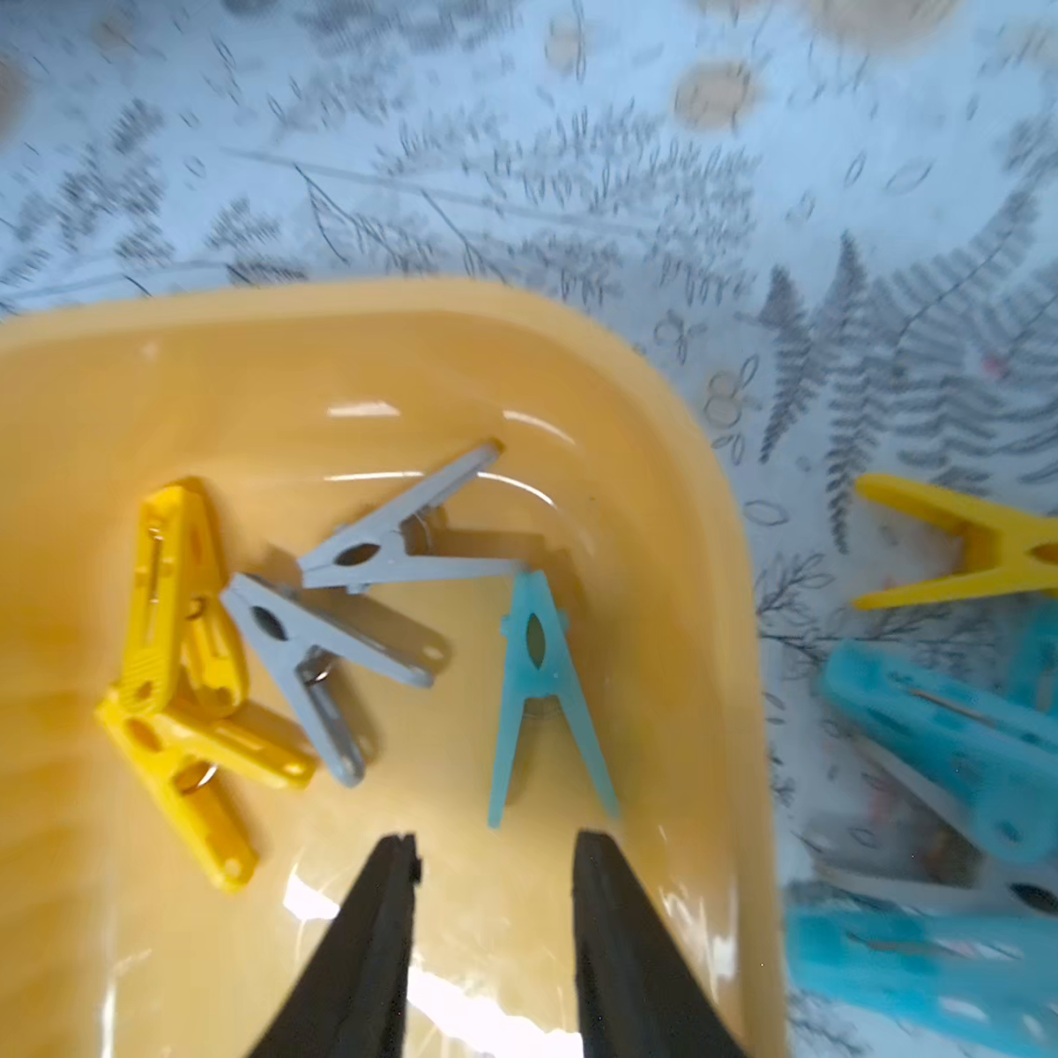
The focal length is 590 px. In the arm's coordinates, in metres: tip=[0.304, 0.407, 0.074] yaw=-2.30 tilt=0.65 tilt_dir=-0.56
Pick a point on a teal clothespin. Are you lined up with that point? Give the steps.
Teal clothespin: pixel (540, 677)
Going straight down, the gripper lands at: (522, 790)
Gap right in the picture ≈ 0.006 m
Gap up in the picture ≈ 0.025 m
Picture right, in the arm's axes = (cos(yaw), sin(yaw)) = (cos(-2.30), sin(-2.30)) = (-0.666, -0.746)
Picture up, in the arm's axes = (-sin(yaw), cos(yaw)) = (0.746, -0.666)
Move = gap right × picture right + gap up × picture up = 0.006 × (-0.666, -0.746) + 0.025 × (0.746, -0.666) = (0.015, -0.021) m
Target = tip + move = (0.304, 0.407) + (0.015, -0.021) = (0.319, 0.386) m
Length of the move = √(0.015² + (-0.021)²) = 0.026 m
Lined up (within 0.02 m)? 0.026 ≥ 0.02, so no
